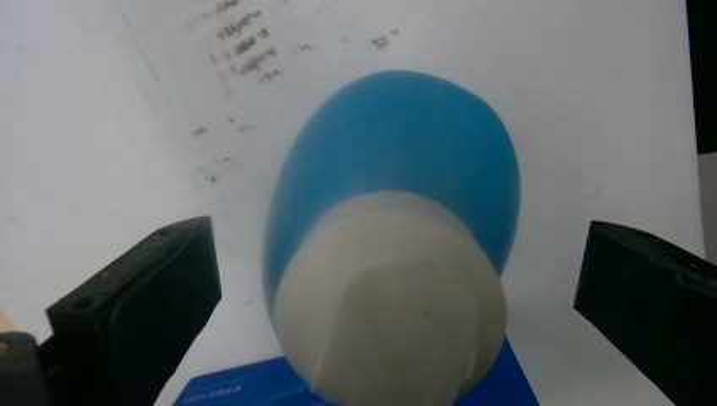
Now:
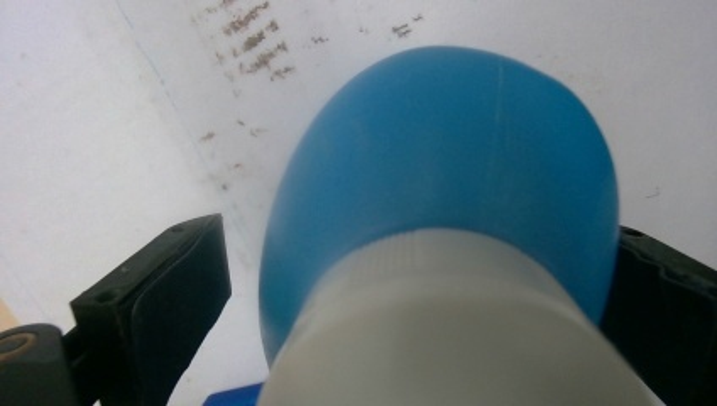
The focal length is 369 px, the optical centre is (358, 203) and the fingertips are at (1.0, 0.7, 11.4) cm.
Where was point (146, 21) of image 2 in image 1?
[143, 21]
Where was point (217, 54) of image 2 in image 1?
[210, 56]
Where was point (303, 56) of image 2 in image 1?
[290, 61]
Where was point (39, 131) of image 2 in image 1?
[32, 121]
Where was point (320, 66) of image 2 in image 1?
[306, 71]
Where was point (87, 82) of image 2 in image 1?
[83, 76]
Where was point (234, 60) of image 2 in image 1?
[226, 61]
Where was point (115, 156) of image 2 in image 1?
[107, 147]
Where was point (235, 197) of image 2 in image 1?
[223, 188]
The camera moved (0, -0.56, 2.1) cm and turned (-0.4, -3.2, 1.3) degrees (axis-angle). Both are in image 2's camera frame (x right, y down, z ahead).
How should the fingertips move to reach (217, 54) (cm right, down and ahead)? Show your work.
Same point in image 1: (210, 56)
Lens distortion: small
Without the rotation = (210, 56) rotated by (0.4, 3.2, -1.3) degrees = (230, 59)
Shift in x = 230 − 217 = 13 px
Pixels from centre = 230 − 358 = -128 px
Depth = (focal length × move right − pixels from centre × move ahead) / shift = (369 × 0 − (-128) × 2.1) / 13 = (0 − (-268.8)) / 13 = 268.8 / 13 = 20.7 cm
Right of the camera = (x − centre x) × depth / focal length = (217 − 358) × 20.7 / 369 = -7.9 cm
Down from the camera = (y − centre y) × depth / focal length = (54 − 203) × 20.7 / 369 = -8.4 cm
Offset = (right, down, depth) − fingertips = (-7.9, -8.4, 20.7) − (1.0, 0.7, 11.4) = (-8.9, -9.1, 9.3) cm
Would closing now pinch that exact spot? no
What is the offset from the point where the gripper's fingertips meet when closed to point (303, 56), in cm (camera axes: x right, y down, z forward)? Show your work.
Same point in image 1: (290, 61)
Lens distortion: small
Without the rotation = (290, 61) rotated by (0.4, 3.2, -1.3) degrees = (308, 61)
Shift in x = 308 − 303 = 5 px, too small to triangulate
Depth by eye ≈ 19.8 cm
Right of the camera = (x − centre x) × depth / focal length = (303 − 358) × 19.8 / 369 = -3.0 cm
Down from the camera = (y − centre y) × depth / focal length = (56 − 203) × 19.8 / 369 = -7.9 cm
Offset = (right, down, depth) − fingertips = (-3.0, -7.9, 19.8) − (1.0, 0.7, 11.4) = (-4.0, -8.6, 8.4) cm
Would closing now pinch that exact spot? no
